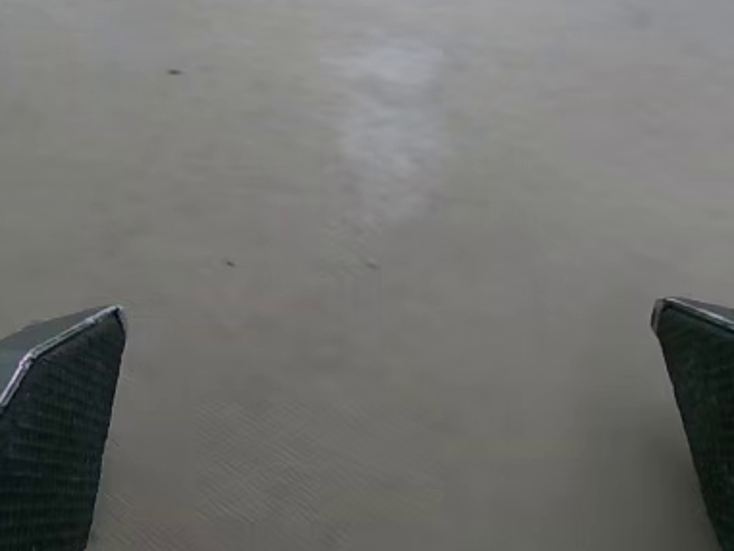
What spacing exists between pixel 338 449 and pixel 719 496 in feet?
0.150

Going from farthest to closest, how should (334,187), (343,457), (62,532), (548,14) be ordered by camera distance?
(548,14) > (334,187) > (343,457) > (62,532)

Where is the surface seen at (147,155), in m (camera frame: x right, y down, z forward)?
(-0.043, -0.023, 0.144)

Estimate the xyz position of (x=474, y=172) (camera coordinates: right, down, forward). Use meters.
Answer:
(0.019, -0.019, 0.140)

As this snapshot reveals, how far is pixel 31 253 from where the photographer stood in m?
0.126

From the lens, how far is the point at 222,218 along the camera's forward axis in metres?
0.132

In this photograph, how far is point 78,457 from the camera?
0.080m

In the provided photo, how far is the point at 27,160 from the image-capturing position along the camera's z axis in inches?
5.63

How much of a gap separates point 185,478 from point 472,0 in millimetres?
133

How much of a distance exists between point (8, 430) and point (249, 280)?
59mm

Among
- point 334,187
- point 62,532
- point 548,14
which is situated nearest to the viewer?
point 62,532

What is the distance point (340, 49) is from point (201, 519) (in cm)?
11.0

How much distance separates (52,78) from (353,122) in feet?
0.227

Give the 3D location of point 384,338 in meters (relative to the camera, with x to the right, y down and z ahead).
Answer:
(0.002, 0.009, 0.114)

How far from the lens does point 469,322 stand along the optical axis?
11.6 centimetres

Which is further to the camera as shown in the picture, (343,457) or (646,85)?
(646,85)

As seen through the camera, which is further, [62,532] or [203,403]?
[203,403]

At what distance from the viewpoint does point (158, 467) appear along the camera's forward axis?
0.326 feet

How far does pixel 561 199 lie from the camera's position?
5.31 inches

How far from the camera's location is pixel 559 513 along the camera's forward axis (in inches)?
3.77

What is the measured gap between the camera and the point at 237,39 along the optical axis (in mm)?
171

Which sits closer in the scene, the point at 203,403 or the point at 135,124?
the point at 203,403

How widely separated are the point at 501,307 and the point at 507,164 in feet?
0.114
